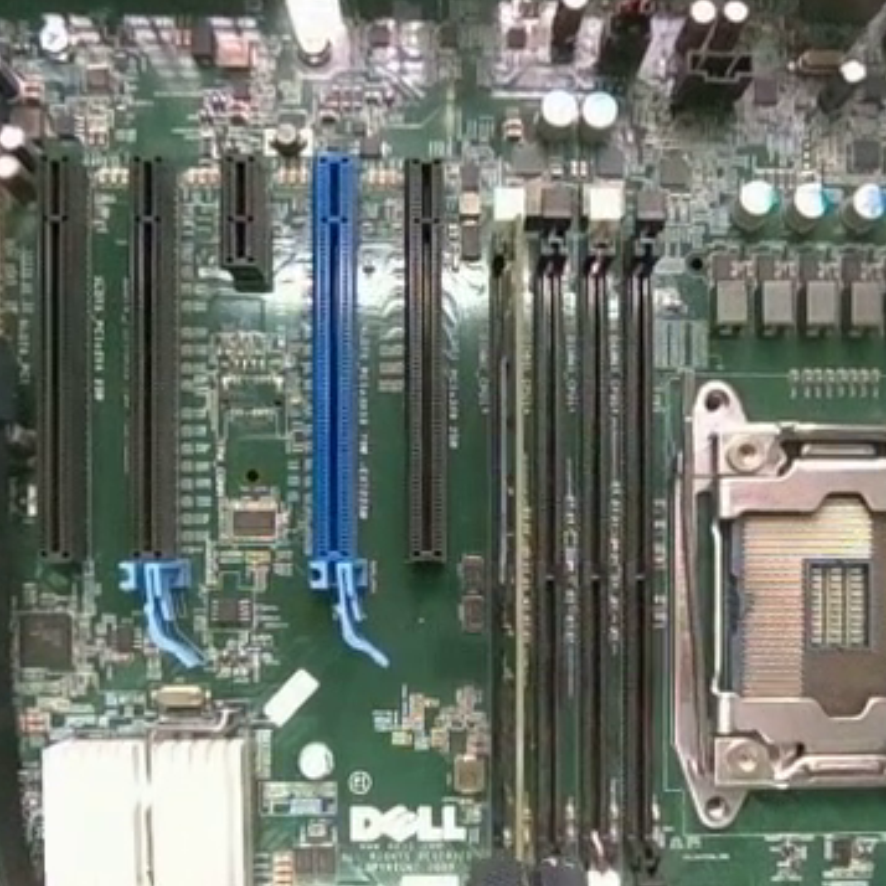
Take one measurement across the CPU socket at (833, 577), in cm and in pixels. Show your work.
Physical size ≈ 8.3 cm
Opposite edges: (830, 425), (838, 787)
Size in the image = √((838 - 830)² + (787 - 425)²) = 362 px
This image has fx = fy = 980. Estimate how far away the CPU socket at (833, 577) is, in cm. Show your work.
Distance from the camera = focal length × physical size / size in the image = 980 × 8.3 / 362 = 22.5 cm
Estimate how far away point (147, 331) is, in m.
0.219
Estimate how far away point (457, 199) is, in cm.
22.5
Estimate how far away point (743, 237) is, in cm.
22.8
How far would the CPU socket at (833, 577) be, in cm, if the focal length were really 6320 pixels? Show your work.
Distance from the camera = focal length × physical size / size in the image = 6320 × 8.3 / 362 = 144.9 cm
